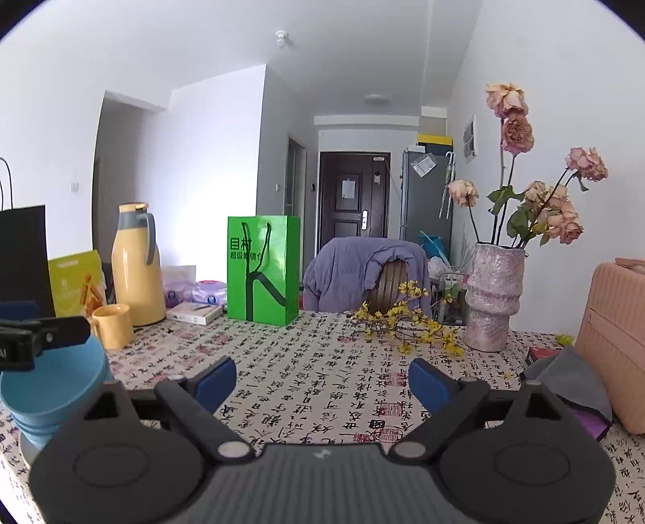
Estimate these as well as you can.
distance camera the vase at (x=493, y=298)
About 1.9 feet.
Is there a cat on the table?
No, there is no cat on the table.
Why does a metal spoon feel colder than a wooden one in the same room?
Metal conducts heat away from your hand faster than wood does.
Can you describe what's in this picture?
A robot gripper is in front of a table in a white-walled home, with a yellow jug, a green bag, blue bowls and a vase of pink flowers on the table and a dark door in the background.
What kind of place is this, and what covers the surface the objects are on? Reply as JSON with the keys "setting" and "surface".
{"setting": "inside a home", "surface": "a table with a pale cloth covered in dark written characters"}
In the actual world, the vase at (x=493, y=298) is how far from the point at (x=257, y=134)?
About 9.7 feet.
